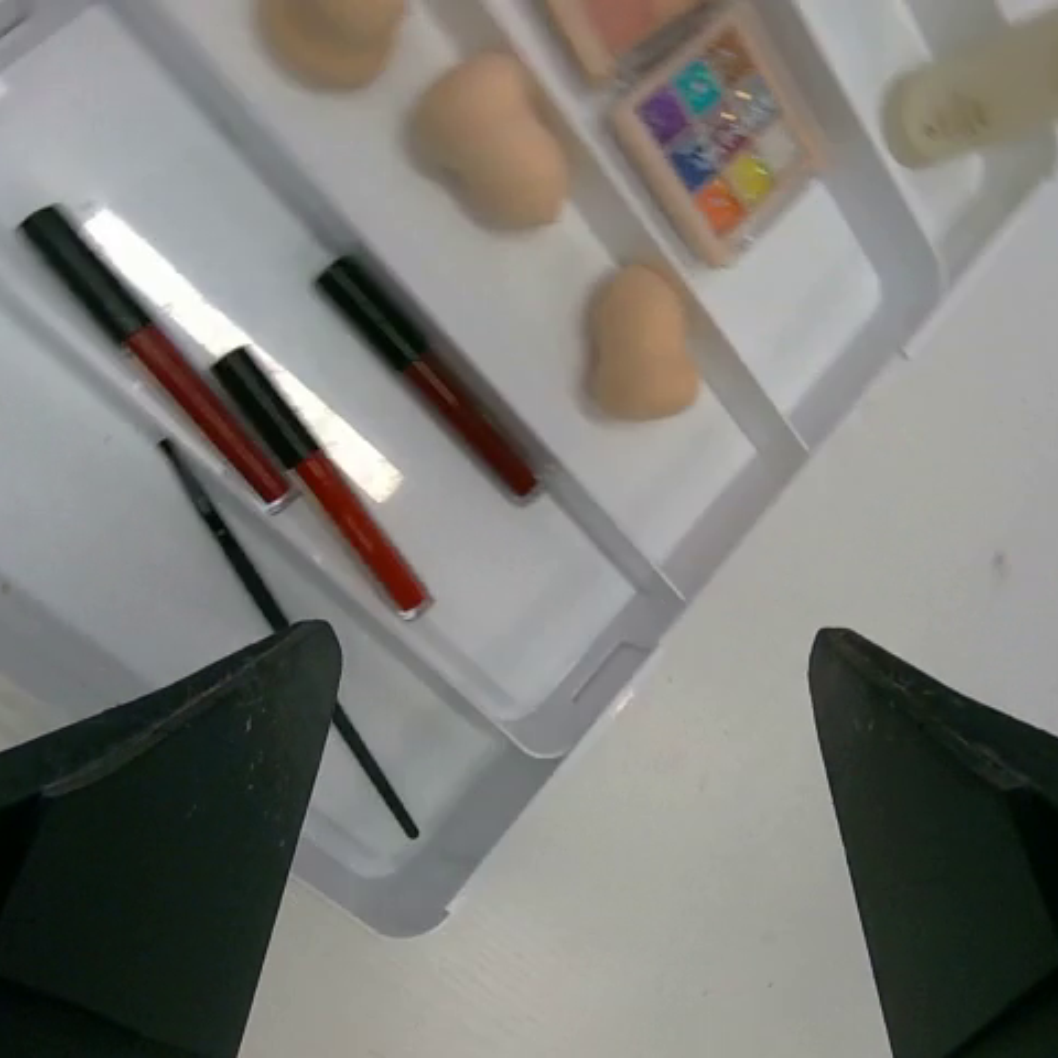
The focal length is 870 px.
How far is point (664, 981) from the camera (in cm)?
38.4
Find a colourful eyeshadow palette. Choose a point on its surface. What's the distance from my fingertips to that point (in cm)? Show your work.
Where the fingertips would meet: pixel (574, 640), depth ~ 14.9 cm
Colourful eyeshadow palette: pixel (719, 133), depth ~ 31.8 cm
Ahead = object depth - fingertip depth = 31.8 - 14.9 = 16.9 cm
Right of the fingertips ~ 4.8 cm
Down from the fingertips ~ -16.9 cm
Distance = sqrt(ahead**2 + right**2 + down**2) = sqrt(16.9**2 + 4.8**2 + (-16.9)**2) = 24.4 cm
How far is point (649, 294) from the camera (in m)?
0.302
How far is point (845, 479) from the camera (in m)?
0.399
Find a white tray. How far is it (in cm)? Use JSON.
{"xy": [142, 115], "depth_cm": 24.8}
